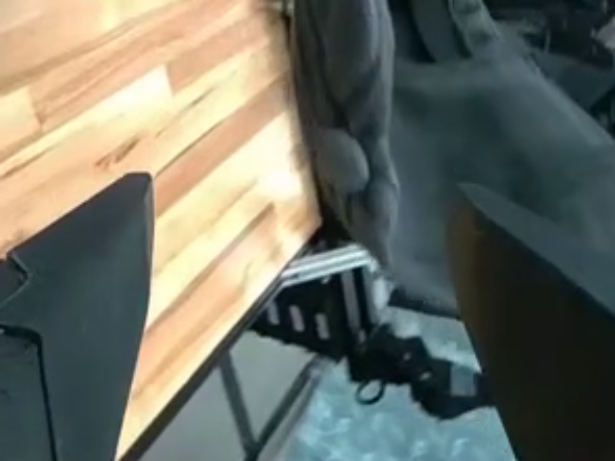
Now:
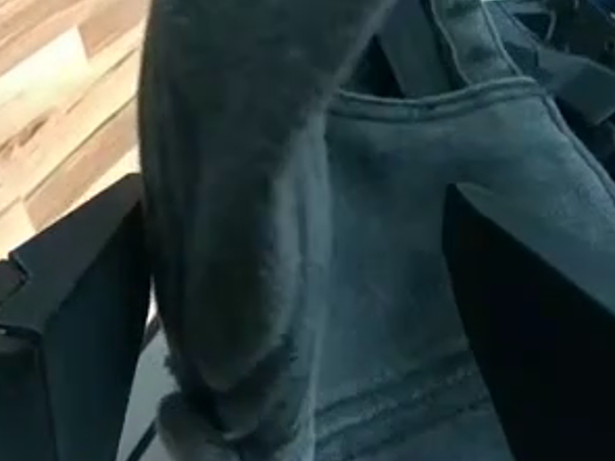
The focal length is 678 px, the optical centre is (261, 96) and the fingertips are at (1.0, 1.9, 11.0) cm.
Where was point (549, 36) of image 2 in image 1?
[546, 47]
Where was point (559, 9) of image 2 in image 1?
[553, 29]
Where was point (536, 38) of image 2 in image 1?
[537, 48]
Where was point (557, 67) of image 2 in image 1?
[551, 65]
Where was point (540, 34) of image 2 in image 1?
[540, 46]
